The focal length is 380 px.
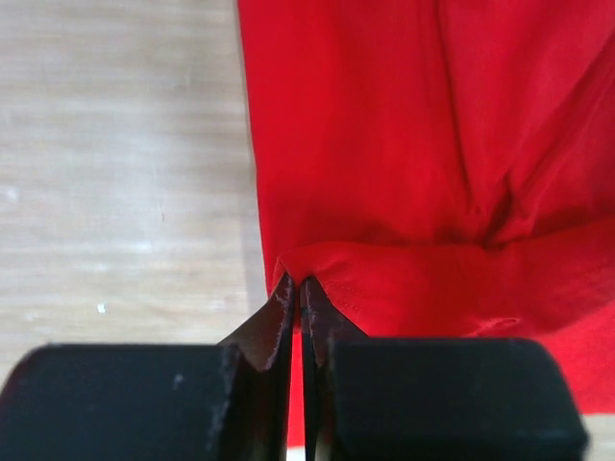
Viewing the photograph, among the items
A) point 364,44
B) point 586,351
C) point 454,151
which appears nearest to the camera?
point 364,44

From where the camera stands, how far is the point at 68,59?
14.7 centimetres

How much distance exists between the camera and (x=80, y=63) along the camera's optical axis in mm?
148

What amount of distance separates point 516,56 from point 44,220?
219 millimetres

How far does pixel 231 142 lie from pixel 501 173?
0.395ft

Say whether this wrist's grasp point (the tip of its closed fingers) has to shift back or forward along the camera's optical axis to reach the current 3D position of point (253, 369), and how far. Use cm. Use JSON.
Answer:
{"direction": "back", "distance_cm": 10.8}

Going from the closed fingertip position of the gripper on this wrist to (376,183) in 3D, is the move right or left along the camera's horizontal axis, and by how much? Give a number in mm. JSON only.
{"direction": "right", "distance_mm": 33}

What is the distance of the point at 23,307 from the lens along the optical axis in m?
0.202

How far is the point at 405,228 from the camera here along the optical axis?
0.177 m

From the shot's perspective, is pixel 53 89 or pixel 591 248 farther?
pixel 591 248

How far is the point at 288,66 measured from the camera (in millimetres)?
147

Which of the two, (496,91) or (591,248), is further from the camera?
(591,248)

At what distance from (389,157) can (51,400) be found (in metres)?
0.151

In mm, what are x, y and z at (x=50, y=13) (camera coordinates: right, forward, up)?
(-96, 140, 82)

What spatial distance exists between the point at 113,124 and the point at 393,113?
11.8 centimetres

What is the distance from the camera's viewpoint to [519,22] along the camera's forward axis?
0.139m

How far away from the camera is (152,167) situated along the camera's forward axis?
17.0 cm

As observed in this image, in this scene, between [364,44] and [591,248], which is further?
[591,248]

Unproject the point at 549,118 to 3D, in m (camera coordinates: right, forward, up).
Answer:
(0.103, 0.159, 0.049)

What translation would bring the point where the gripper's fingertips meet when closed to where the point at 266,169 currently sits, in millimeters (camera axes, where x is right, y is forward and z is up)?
(-15, 17, 46)

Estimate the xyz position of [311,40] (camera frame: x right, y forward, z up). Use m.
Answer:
(0.001, 0.142, 0.073)

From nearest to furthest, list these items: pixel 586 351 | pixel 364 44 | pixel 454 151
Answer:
pixel 364 44 < pixel 454 151 < pixel 586 351

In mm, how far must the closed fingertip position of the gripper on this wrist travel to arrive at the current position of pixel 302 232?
33

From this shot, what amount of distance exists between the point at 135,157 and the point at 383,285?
127 millimetres

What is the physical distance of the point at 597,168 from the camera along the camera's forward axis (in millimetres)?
172

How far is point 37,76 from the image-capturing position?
0.489 feet

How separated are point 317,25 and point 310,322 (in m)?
0.110
